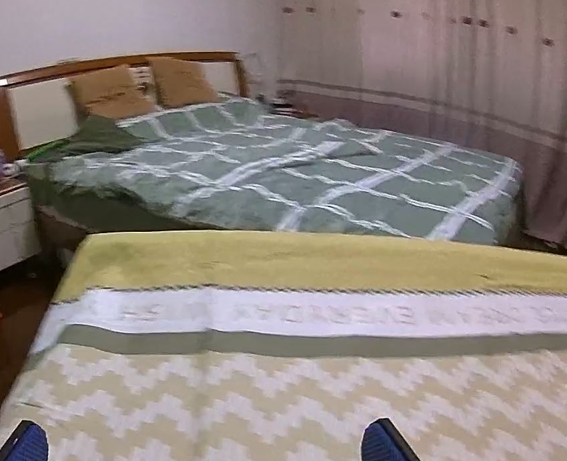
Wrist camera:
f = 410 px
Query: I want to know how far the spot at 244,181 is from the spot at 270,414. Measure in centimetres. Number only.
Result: 102
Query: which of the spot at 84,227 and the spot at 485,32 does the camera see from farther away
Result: spot at 485,32
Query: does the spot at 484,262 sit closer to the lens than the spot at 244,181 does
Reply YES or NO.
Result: YES
